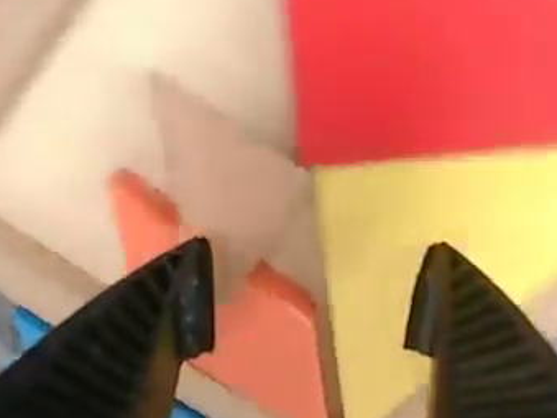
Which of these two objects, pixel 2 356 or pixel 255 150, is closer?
pixel 255 150

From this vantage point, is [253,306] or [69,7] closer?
[69,7]

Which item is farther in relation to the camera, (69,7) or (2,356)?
(2,356)

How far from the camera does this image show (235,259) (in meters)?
0.157

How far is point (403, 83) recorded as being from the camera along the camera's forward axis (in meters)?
0.132

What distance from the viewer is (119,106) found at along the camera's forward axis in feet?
0.463

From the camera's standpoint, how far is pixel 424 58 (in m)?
0.129

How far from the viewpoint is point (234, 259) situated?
0.157 meters

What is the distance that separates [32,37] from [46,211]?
38mm

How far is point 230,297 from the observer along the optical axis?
16.2 centimetres

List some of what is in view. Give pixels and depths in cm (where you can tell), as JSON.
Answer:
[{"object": "large yellow triangle", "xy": [503, 229]}, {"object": "light wood floor", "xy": [160, 32], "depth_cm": 13.2}]

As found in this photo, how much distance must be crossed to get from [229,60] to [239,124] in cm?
1.3

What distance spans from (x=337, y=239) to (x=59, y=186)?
0.188 ft

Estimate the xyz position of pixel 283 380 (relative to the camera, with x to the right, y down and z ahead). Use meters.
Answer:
(0.001, 0.039, 0.177)

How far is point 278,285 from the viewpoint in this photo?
0.161 meters

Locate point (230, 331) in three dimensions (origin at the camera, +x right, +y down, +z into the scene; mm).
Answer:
(-11, 27, 168)

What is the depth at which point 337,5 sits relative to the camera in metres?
0.123
